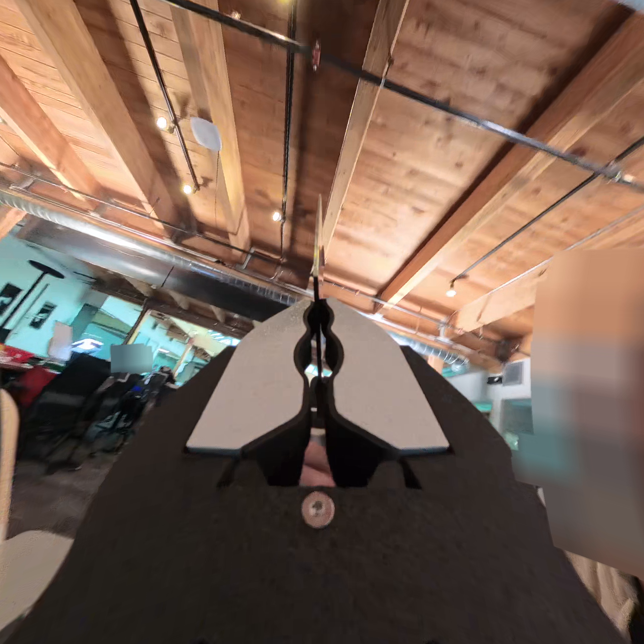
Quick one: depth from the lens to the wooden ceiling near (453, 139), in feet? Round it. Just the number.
7
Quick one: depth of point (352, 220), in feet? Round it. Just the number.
11
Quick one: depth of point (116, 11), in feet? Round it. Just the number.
7
